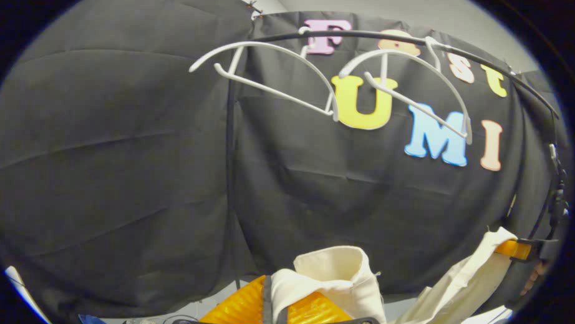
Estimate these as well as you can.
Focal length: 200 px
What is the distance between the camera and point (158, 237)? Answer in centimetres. 73.0cm
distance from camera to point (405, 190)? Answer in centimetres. 88.6cm
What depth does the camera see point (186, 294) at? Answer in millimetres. 839mm
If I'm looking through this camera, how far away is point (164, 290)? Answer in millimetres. 726mm
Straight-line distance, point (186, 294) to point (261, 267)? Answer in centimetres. 54.7cm
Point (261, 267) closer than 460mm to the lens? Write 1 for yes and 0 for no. 0
